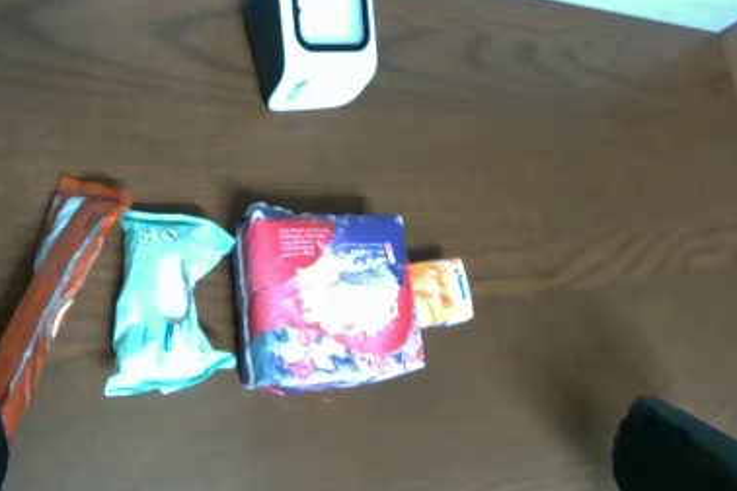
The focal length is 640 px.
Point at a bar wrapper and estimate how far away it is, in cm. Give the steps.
Location: (328, 328)
Opposite edges: (323, 214), (335, 385)
Span in pixels = √((335 - 323)² + (385 - 214)²) = 171 px
Real span ≈ 11.9 cm
Distance from the camera = focal length · real span / span in pixels = 640 · 11.9 / 171 = 44.5 cm
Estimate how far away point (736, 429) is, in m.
0.716
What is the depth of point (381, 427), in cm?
49.6
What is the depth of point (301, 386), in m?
0.418
